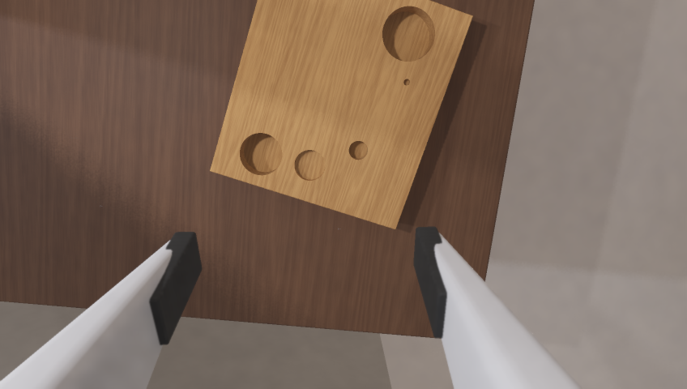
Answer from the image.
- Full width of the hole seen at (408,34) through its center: 4.0cm
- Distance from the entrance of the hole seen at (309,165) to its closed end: 0.6cm
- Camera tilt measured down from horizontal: 79°
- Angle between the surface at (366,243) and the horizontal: 0°
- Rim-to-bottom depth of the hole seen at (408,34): 2.0cm
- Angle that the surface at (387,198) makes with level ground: 0°
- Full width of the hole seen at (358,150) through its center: 1.5cm
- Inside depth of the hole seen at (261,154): 1.8cm
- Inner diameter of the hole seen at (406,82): 0.5cm
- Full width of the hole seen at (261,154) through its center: 3.3cm
